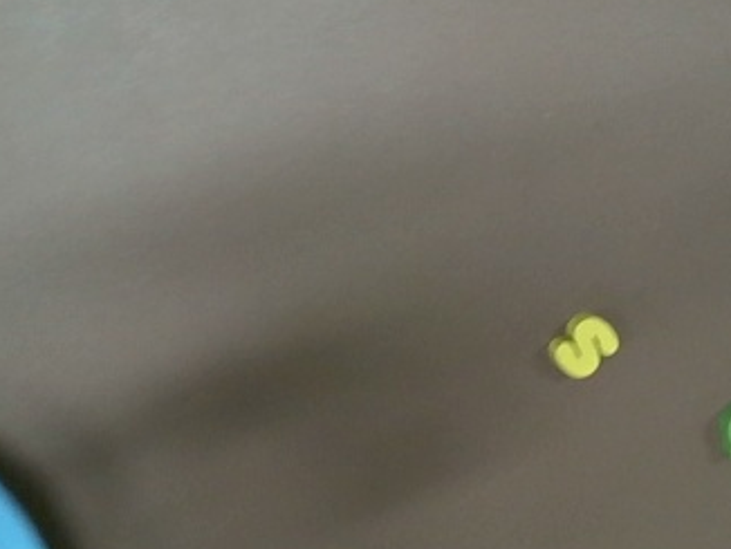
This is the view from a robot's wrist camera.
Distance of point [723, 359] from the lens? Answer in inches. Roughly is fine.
Approximately 14 inches.
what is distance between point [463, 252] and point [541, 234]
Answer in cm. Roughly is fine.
I'd say 3 centimetres.
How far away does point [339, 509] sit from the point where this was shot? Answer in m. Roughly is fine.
Its depth is about 0.35 metres.
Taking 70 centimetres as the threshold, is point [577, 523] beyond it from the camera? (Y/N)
N.
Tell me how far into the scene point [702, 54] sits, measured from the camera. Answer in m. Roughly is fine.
Roughly 0.34 metres from the viewpoint.
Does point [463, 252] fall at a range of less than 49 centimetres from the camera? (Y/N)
Y.
